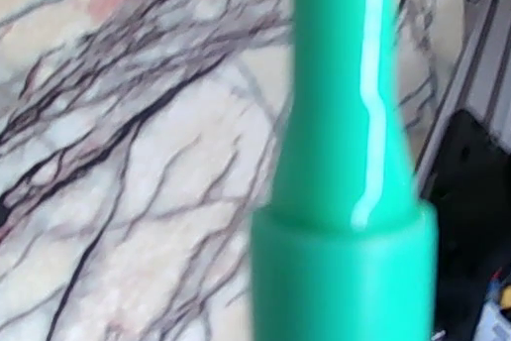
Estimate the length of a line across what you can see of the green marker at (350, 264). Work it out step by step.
Actual size ≈ 1.4 cm
Edges: (251, 264), (435, 264)
Size in pixels = 435 − 251 = 184 px
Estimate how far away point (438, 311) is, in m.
0.374
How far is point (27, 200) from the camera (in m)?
0.256
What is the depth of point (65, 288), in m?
0.251
